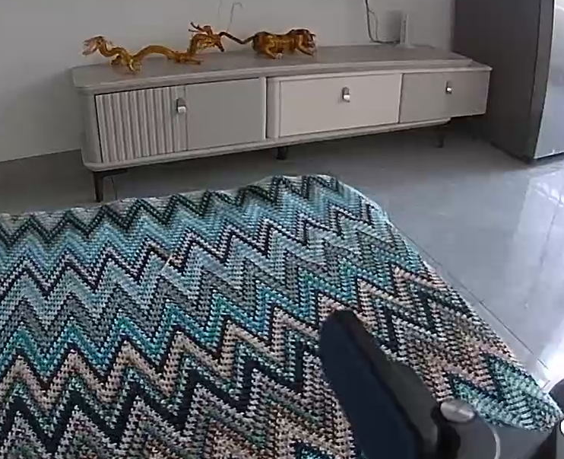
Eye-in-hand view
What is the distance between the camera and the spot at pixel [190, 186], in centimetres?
Approximately 156.3 centimetres
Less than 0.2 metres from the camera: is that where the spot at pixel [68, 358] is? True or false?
False
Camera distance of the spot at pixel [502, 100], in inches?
Approximately 79.6 inches
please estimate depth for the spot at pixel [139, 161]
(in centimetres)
Approximately 148.1 centimetres
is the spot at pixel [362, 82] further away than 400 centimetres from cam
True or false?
False
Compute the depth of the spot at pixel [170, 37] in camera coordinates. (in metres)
Approximately 1.575 metres
